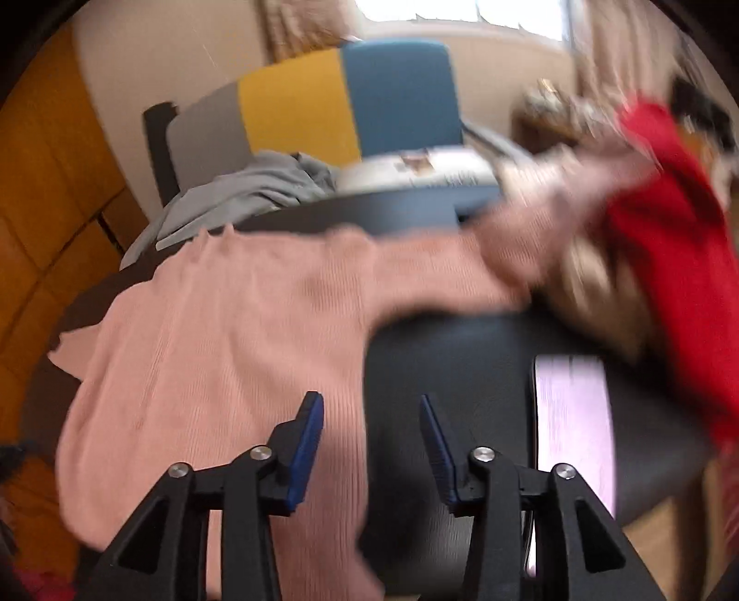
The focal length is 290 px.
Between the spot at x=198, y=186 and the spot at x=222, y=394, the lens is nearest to the spot at x=222, y=394.
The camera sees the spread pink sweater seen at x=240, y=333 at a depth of 0.30 m.
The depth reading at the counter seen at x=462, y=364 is 0.23 m.
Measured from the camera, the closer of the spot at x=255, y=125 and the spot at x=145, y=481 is the spot at x=145, y=481.
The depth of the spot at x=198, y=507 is 0.06 m.
